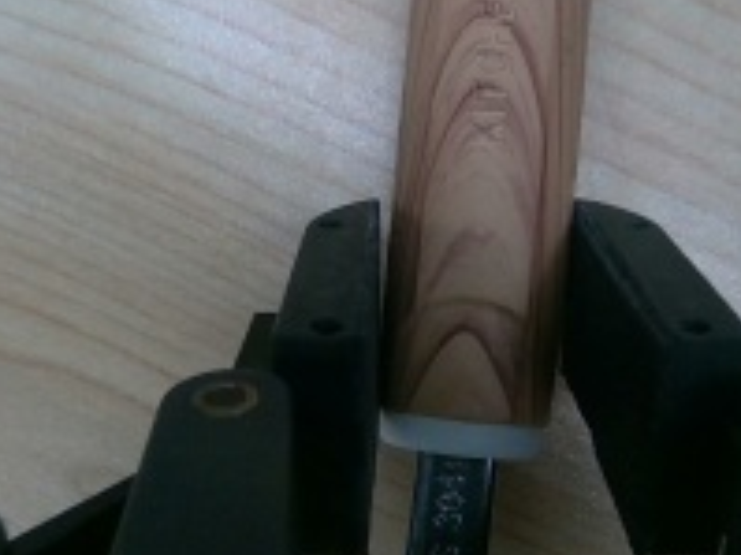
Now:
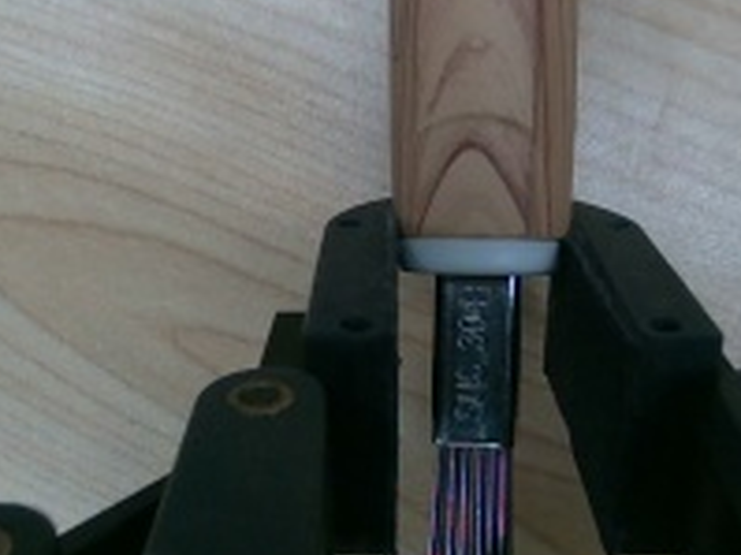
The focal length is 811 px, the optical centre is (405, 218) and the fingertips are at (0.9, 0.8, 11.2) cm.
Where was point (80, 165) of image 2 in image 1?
out of view
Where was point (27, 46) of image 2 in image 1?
out of view
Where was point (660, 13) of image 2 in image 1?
[620, 152]
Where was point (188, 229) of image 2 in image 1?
[99, 360]
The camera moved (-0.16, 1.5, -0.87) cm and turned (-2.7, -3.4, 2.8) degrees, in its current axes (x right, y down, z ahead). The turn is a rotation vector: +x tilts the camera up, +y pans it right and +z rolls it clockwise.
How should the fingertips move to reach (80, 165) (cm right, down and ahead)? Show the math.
In image 1: out of view, so can't triangulate
Depth by eye ≈ 12.7 cm
Right of the camera = (x − centre x) × depth / focal length = (80 − 405) × 12.7 / 811 = -5.1 cm
Down from the camera = (y − centre y) × depth / focal length = (165 − 218) × 12.7 / 811 = -0.8 cm
Offset = (right, down, depth) − fingertips = (-5.1, -0.8, 12.7) − (0.9, 0.8, 11.2) = (-6.0, -1.6, 1.5) cm
Between the fingers? no
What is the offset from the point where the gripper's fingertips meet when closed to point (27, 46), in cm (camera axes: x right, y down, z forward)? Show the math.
In image 1: out of view, so can't triangulate
Depth by eye ≈ 12.8 cm
Right of the camera = (x − centre x) × depth / focal length = (27 − 405) × 12.8 / 811 = -6.0 cm
Down from the camera = (y − centre y) × depth / focal length = (46 − 218) × 12.8 / 811 = -2.7 cm
Offset = (right, down, depth) − fingertips = (-6.0, -2.7, 12.8) − (0.9, 0.8, 11.2) = (-6.9, -3.5, 1.6) cm
Between the fingers? no
